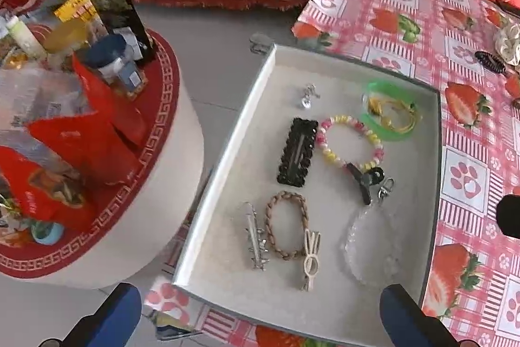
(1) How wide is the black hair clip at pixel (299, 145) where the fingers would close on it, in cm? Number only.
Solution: 2.9
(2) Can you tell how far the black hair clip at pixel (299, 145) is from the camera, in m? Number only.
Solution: 0.283
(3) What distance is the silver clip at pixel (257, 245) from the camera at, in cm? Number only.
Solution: 25.7
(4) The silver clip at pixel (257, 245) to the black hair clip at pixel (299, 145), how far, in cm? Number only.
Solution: 10.7
